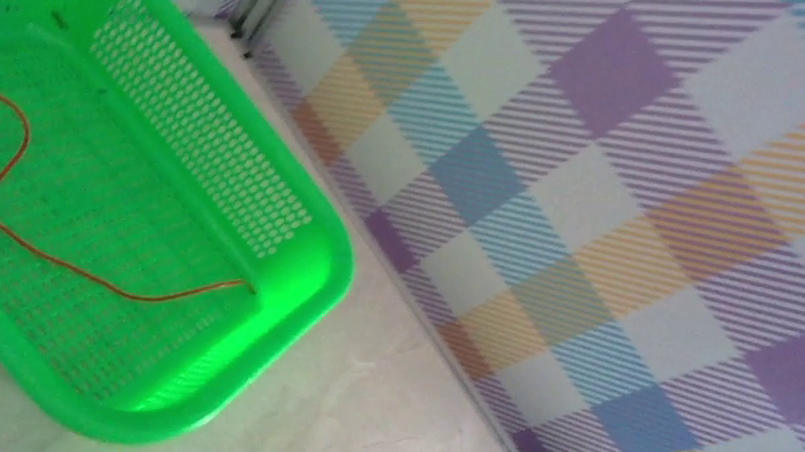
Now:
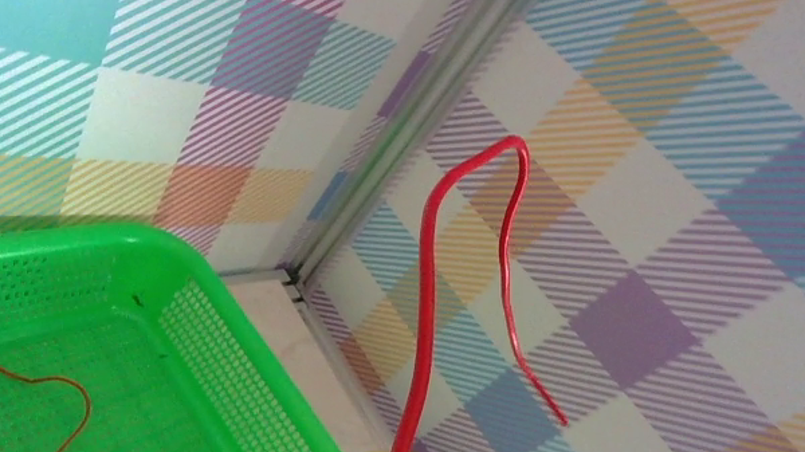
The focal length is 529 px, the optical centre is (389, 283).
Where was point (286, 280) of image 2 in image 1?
[230, 32]
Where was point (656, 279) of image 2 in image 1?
[647, 15]
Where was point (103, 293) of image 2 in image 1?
[14, 2]
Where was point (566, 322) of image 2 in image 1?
[545, 69]
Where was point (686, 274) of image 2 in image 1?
[679, 7]
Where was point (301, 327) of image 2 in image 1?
[252, 84]
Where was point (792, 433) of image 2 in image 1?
[748, 170]
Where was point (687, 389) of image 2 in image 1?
[658, 134]
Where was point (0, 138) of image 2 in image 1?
out of view
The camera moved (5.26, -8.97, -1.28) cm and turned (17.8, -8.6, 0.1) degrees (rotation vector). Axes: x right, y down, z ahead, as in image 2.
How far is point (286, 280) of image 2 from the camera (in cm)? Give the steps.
Match in image 1: (230, 32)
Lens distortion: small
With the camera's turn undone = (230, 32) rotated by (-17.8, 8.6, -0.1) degrees = (324, 217)
Shift in y = 217 - 280 = -63 px
Pixels from centre = 217 - 283 = -66 px
Depth = (focal length · move down - pixels from centre · move ahead) / shift = (529 · (-8.97) - (-66) · (-1.28)) / (-63) = (-4745.13 - 84.48) / (-63) = -4829.61 / (-63) = 76.7 cm
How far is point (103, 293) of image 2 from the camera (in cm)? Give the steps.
Match in image 1: (14, 2)
Lens distortion: small
With the camera's turn undone = (14, 2) rotated by (-17.8, 8.6, -0.1) degrees = (151, 202)
Shift in y = 202 - 293 = -91 px
Pixels from centre = 202 - 283 = -81 px
Depth = (focal length · move down - pixels from centre · move ahead) / shift = (529 · (-8.97) - (-81) · (-1.28)) / (-91) = (-4745.13 - 103.68) / (-91) = -4848.81 / (-91) = 53.3 cm
